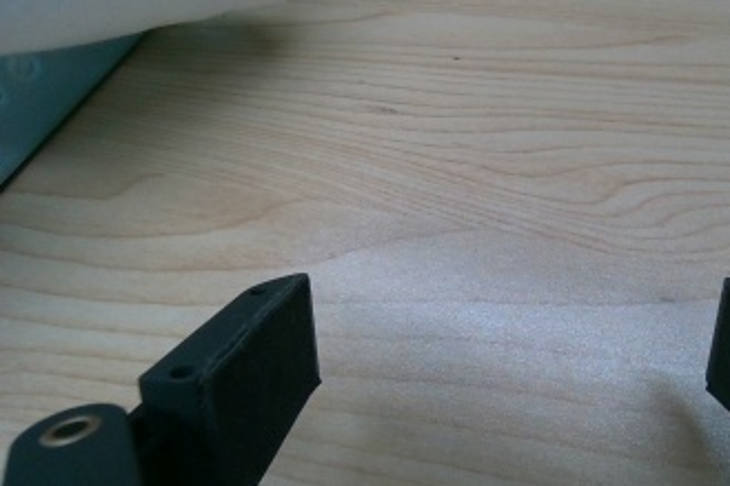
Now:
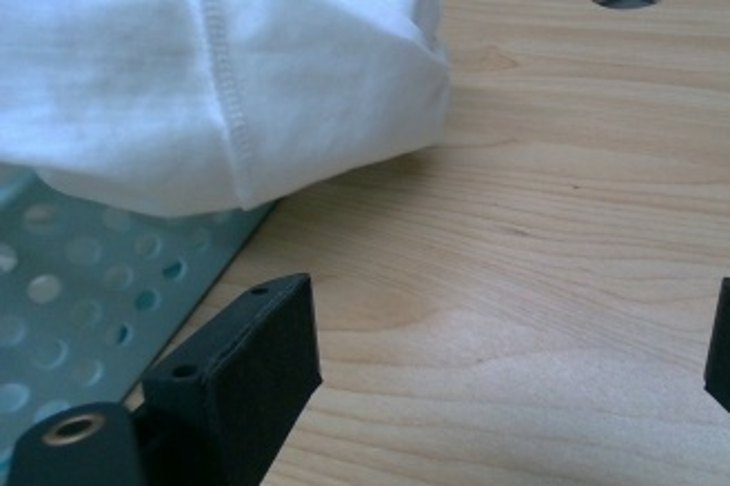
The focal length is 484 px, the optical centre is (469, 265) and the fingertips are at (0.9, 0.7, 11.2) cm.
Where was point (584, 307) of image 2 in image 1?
[460, 185]
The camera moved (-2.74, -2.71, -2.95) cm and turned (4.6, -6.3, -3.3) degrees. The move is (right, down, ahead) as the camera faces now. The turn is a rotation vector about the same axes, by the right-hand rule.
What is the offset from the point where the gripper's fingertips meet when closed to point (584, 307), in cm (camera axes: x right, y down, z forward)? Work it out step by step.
Match in image 1: (460, 185)
Lens distortion: small
Corrected for the turn = (460, 185) rotated by (-4.6, 6.3, 3.3) degrees = (517, 225)
Disparity in y = 225 - 307 = -82 px
Pixels from centre = 225 - 265 = -40 px
Depth = (focal length × move down - pixels from centre × move ahead) / disparity = (484 × (-2.71) - (-40) × (-2.95)) / (-82) = (-1311.64 - 118) / (-82) = -1429.64 / (-82) = 17.4 cm
Right of the camera = (x - centre x) × depth / focal length = (584 - 469) × 17.4 / 484 = 4.1 cm
Down from the camera = (y - centre y) × depth / focal length = (307 - 265) × 17.4 / 484 = 1.5 cm
From the fingertips = (right, down, depth) - fingertips = (4.1, 1.5, 17.4) - (0.9, 0.7, 11.2) = (3.2, 0.8, 6.2) cm
Between the fingers? no
